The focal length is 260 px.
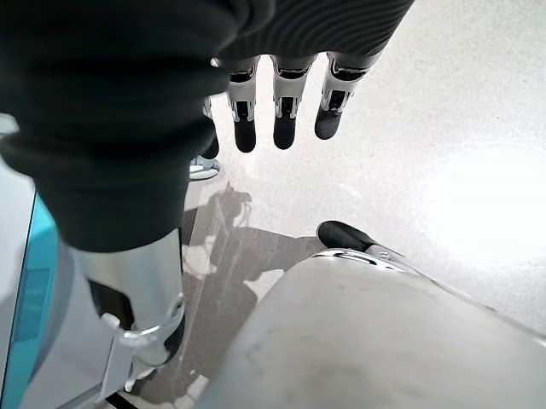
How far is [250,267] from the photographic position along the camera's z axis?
27.13 inches

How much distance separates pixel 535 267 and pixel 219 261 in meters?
0.680

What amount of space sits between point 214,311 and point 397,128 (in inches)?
25.54

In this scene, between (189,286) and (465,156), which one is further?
(189,286)

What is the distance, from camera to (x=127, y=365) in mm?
662

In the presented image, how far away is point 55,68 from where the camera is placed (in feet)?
0.125

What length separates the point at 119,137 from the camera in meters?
0.045

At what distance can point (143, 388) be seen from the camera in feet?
2.648

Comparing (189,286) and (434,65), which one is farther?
(189,286)

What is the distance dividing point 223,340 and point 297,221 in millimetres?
390

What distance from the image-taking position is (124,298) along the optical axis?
64 millimetres

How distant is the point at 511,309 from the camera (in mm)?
498

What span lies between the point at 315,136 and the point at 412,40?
280 millimetres

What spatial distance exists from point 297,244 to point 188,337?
0.427 meters

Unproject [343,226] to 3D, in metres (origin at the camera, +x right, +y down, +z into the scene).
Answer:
(0.166, 0.041, 0.587)

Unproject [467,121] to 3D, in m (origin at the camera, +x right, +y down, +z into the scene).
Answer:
(0.396, -0.174, 0.522)

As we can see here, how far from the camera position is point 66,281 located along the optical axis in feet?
1.440

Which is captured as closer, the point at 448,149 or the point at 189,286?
the point at 448,149

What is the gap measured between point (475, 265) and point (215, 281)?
603 millimetres

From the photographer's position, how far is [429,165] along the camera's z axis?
54.5 cm

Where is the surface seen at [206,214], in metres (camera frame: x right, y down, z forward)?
(-0.177, 0.018, 0.729)
